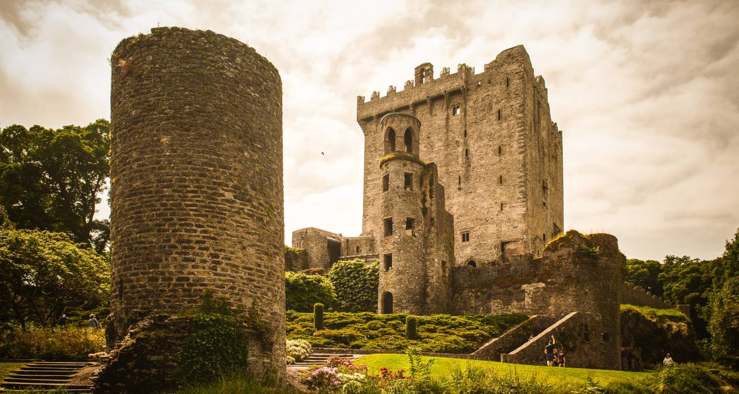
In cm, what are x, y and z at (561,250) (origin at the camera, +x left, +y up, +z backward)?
(-942, -265, -3316)

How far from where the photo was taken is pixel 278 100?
1520 cm

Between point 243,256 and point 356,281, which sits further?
point 356,281

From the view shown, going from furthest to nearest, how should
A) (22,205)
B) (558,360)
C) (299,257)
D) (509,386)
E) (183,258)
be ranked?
(299,257)
(22,205)
(558,360)
(509,386)
(183,258)

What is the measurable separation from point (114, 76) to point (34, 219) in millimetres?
23411

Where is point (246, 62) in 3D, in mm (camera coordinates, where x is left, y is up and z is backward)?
(2623, 2864, -14352)

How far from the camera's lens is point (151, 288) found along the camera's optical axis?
12.5 m

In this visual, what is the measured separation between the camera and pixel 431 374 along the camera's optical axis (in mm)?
17500

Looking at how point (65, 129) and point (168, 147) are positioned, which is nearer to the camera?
point (168, 147)

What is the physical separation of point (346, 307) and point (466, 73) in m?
23.6

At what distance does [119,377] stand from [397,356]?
38.2 feet

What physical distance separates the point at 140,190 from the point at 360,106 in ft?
152

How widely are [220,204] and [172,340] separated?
2.73 metres

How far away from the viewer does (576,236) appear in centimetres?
3281

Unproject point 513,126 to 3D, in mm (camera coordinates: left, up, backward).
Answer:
(-10529, 5147, -49500)

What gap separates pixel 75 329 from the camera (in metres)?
20.7

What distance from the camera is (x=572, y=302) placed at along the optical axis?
31719 mm

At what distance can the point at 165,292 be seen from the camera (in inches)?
490

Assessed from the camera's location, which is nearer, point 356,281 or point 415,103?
point 356,281

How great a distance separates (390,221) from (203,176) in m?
24.4

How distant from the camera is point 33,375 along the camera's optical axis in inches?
598

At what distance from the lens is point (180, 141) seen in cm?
1323

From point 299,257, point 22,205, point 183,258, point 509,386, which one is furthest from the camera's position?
point 299,257
